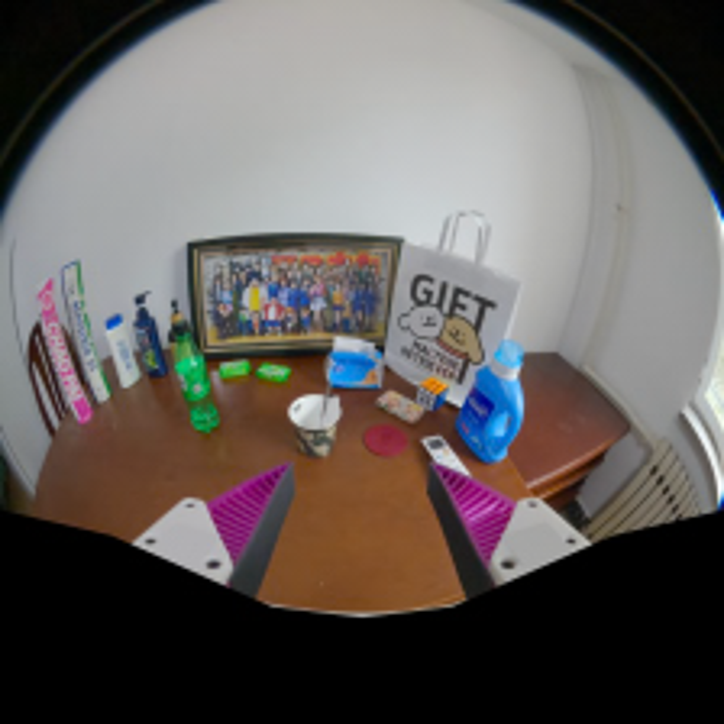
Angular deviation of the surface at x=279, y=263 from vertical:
14 deg
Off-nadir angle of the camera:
58 deg
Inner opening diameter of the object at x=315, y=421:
86 mm
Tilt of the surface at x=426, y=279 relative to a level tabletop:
88 deg
